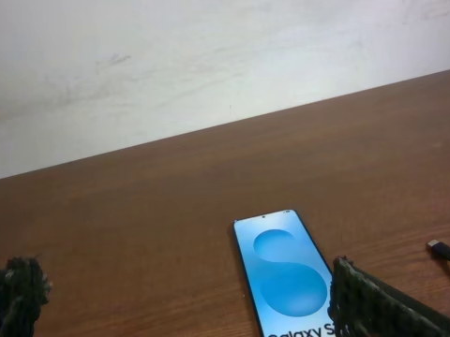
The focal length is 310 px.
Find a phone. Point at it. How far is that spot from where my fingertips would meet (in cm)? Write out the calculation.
Where the fingertips would meet: pixel (189, 276), depth ≈ 9.5 cm
Phone: pixel (289, 274), depth ≈ 28.3 cm
Ahead = object depth - fingertip depth = 28.3 - 9.5 = 18.8 cm
Right of the fingertips ≈ 9.1 cm
Down from the fingertips ≈ 6.5 cm
Distance = sqrt(ahead^2 + right^2 + down^2) = sqrt(18.8^2 + 9.1^2 + 6.5^2) = 21.9 cm
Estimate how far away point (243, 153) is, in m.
0.505
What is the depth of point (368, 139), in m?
0.463
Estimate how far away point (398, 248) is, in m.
0.286
